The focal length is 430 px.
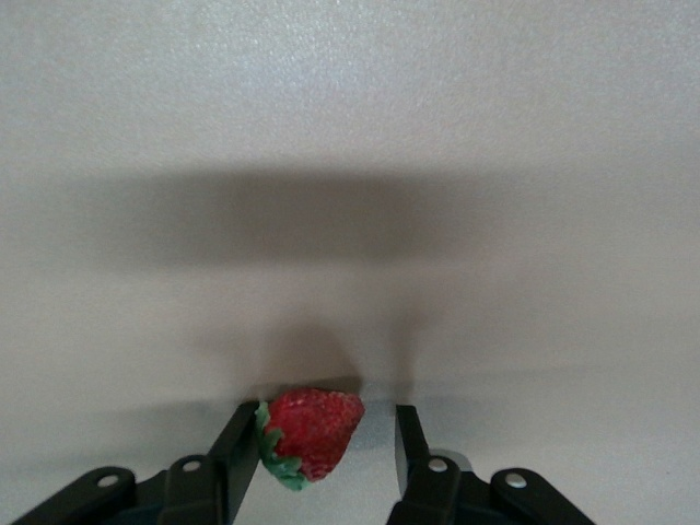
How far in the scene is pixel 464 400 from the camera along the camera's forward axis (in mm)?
156

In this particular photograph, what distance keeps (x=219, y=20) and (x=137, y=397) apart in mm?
123

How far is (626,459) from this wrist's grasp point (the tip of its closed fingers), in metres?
0.123

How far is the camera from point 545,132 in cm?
12.8

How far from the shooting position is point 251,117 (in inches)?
4.73

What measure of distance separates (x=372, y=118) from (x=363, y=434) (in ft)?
0.364

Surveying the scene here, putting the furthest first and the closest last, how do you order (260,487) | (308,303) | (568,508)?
(260,487)
(308,303)
(568,508)

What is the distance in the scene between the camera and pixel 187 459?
115 mm

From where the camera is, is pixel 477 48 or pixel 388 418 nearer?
pixel 477 48

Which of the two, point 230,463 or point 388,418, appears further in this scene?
point 388,418

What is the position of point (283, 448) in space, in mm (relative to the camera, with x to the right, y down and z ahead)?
(-21, 56, 130)

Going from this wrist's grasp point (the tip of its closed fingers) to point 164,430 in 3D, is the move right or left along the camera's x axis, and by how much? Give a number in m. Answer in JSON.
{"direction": "left", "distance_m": 0.057}

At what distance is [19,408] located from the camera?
0.472 feet

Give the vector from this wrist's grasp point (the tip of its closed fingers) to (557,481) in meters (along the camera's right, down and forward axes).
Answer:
(0.094, 0.026, 0.008)

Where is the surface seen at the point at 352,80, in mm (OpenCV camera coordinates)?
(0, -53, 119)

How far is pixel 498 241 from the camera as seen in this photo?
0.451 ft

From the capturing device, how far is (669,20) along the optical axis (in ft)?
0.394

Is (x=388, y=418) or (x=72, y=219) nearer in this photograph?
(x=72, y=219)

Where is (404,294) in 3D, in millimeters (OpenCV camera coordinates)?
(17, 9, 141)

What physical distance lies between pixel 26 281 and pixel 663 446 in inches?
9.49

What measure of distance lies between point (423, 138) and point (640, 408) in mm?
136

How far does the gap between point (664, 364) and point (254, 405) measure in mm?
153

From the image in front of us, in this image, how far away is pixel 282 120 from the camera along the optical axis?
0.398ft

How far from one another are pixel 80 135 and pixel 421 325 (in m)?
0.118

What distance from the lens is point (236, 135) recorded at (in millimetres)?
121

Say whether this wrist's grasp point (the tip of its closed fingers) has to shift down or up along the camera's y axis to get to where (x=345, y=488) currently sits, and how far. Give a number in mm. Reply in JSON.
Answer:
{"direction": "down", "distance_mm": 25}

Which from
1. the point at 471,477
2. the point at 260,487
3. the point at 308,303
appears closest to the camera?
the point at 471,477
